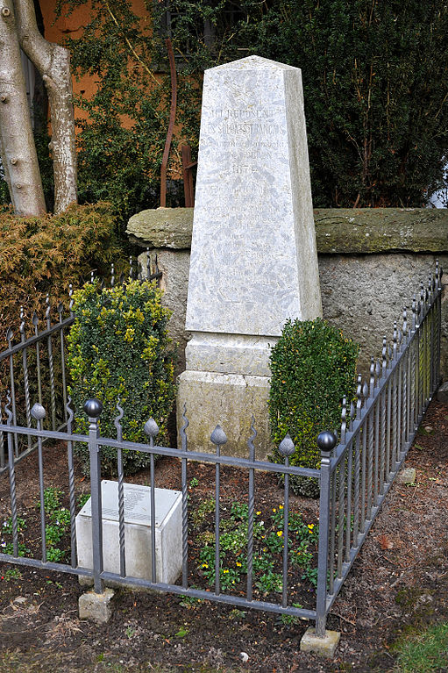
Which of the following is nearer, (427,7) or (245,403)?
(245,403)

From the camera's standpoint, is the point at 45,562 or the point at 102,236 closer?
the point at 45,562

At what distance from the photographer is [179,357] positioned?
226 inches

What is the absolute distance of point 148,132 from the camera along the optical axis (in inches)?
283

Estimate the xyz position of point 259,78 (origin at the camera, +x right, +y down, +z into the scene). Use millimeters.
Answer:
(213, -1567, 4508)

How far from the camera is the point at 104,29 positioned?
739cm

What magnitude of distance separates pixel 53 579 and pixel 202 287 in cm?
207

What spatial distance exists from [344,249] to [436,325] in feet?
2.89

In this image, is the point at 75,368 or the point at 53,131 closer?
the point at 75,368

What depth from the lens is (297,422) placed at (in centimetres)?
420

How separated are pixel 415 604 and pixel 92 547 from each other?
1.48m

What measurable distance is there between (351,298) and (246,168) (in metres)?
1.49

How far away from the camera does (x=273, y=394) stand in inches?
169

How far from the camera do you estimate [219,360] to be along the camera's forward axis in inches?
194

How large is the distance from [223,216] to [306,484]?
1745mm

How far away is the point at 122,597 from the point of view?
11.2ft

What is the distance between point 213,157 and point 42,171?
362 cm

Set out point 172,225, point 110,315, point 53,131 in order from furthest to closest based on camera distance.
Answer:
point 53,131, point 172,225, point 110,315

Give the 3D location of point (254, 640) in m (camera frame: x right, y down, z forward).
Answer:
(0.13, 1.27, 3.11)

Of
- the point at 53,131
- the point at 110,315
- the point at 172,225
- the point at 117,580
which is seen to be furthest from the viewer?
the point at 53,131

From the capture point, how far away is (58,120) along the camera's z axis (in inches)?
264

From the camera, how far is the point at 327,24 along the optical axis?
583cm

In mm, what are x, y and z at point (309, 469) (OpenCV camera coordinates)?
(333, 522, 2904)
